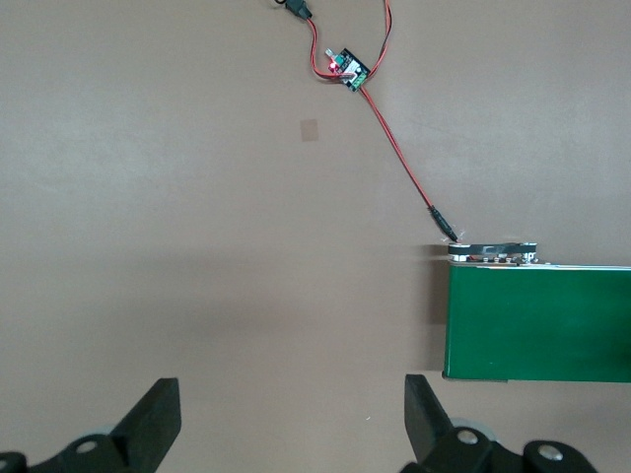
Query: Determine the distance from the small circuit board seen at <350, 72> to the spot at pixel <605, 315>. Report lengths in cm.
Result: Roughly 45.3 cm.
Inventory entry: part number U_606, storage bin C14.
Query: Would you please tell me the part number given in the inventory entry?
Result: The part number is U_606.
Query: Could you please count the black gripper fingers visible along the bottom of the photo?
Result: There are two black gripper fingers visible.
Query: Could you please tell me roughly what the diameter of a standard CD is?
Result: A standard CD is about 12 centimetres in diameter.
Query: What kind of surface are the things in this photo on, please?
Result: A plain beige-grey surface
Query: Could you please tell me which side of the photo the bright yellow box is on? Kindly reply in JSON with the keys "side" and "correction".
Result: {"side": "right", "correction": "The box is green, not bright yellow."}
